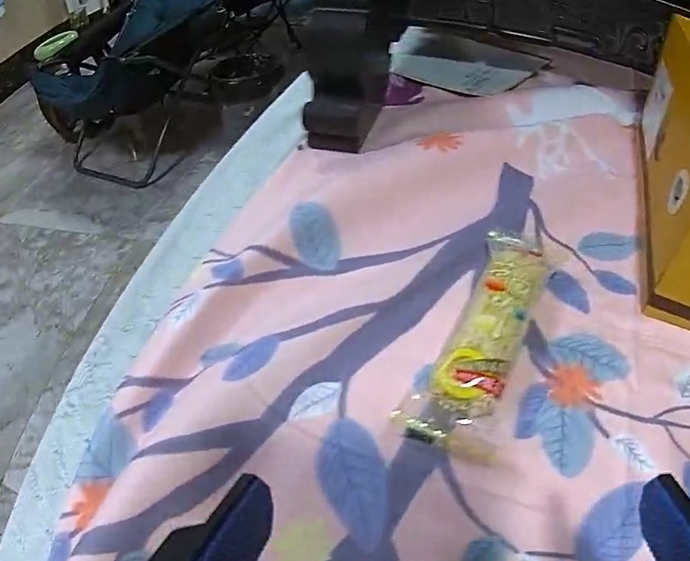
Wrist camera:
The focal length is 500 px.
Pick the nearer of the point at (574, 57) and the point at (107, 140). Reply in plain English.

The point at (574, 57) is closer to the camera.

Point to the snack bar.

(480, 345)

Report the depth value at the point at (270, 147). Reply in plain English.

The depth is 14.2 in.

